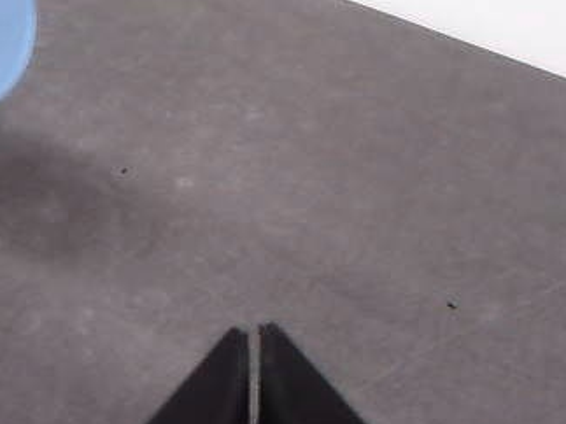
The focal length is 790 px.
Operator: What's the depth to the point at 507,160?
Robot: ~23.7 in
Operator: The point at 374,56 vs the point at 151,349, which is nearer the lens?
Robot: the point at 151,349
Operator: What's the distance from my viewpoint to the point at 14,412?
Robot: ~15.6 in
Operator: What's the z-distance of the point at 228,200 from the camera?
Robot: ~20.3 in
